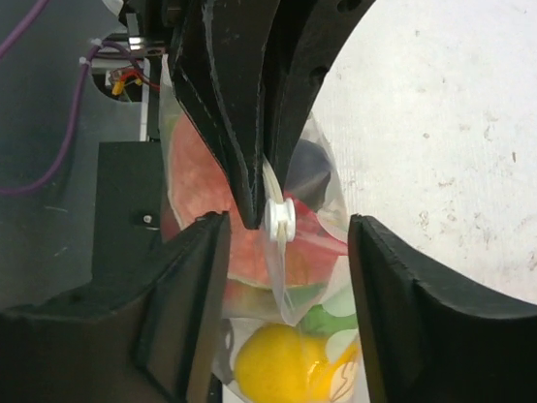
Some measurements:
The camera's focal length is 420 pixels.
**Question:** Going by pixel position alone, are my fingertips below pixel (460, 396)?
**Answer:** no

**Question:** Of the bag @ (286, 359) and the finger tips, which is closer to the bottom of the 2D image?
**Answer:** the bag @ (286, 359)

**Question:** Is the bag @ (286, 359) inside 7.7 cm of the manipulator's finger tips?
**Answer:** no

